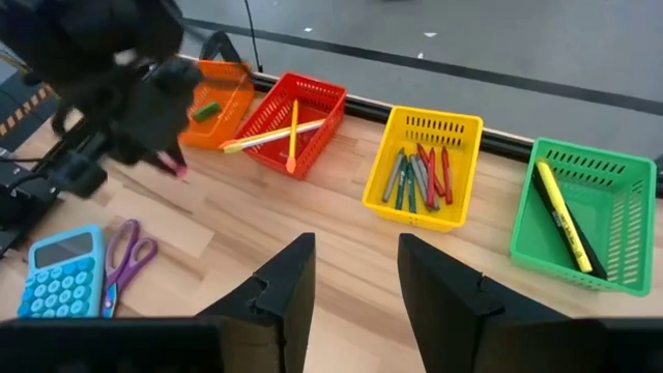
Which way along the image's horizontal axis does the yellow pen located at (560, 216) need to go to meet the yellow slotted plastic bin located at (425, 155)? Choose left or right.
(A) right
(B) left
=> B
Getting the green slotted plastic bin located at (583, 217) to the yellow slotted plastic bin located at (425, 155) means moving it which way on screen, right or left?
(A) left
(B) right
=> A
